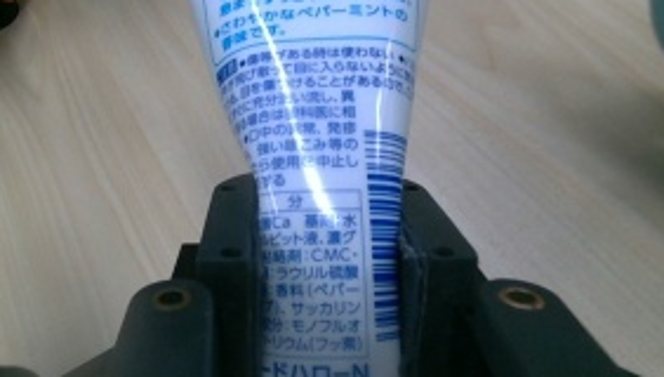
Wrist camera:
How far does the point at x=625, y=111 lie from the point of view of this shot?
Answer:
The depth is 18.9 centimetres.
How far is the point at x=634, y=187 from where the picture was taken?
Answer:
Around 17.7 centimetres.
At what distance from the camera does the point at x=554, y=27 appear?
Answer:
21.0 centimetres from the camera.
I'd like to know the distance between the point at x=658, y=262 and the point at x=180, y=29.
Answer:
That's roughly 21.6 centimetres.
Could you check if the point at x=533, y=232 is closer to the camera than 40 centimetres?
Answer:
Yes
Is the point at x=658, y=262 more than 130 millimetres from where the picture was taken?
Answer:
Yes
